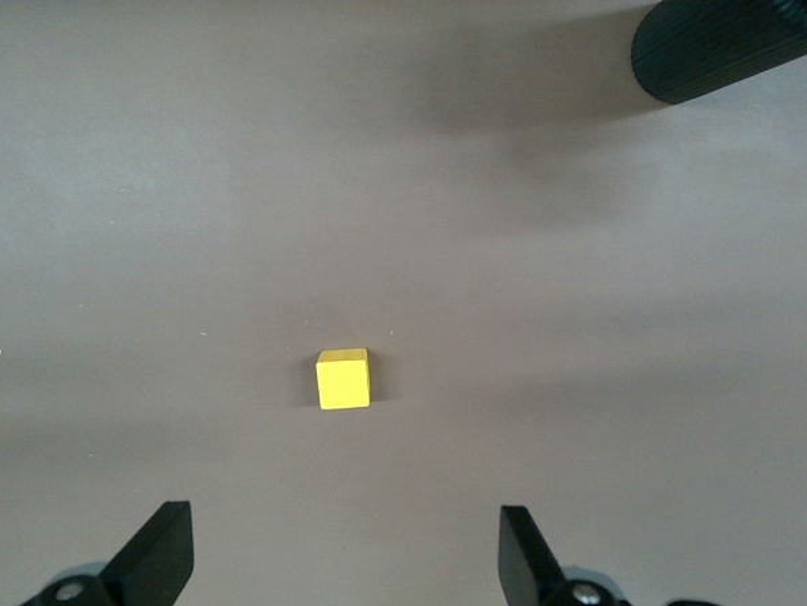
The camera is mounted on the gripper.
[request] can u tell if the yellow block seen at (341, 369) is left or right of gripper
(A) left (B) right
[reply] A
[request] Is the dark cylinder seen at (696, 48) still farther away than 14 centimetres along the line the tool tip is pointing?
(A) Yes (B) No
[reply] A
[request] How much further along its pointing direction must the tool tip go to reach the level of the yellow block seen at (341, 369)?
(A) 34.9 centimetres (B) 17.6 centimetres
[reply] A
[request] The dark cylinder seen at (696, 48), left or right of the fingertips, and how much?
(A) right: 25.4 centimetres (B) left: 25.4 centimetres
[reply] A
